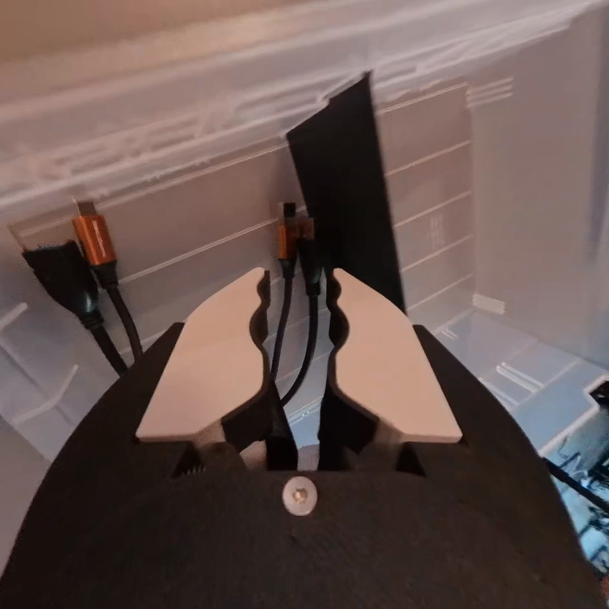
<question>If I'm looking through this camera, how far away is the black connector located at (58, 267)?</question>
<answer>12.2 cm</answer>
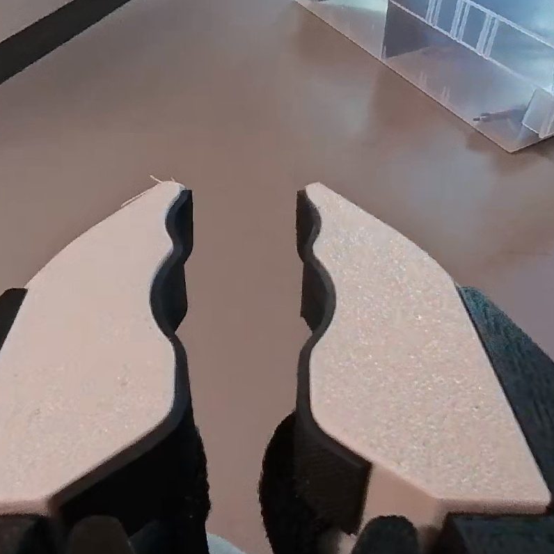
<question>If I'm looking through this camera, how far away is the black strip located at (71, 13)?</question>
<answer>46.7 cm</answer>
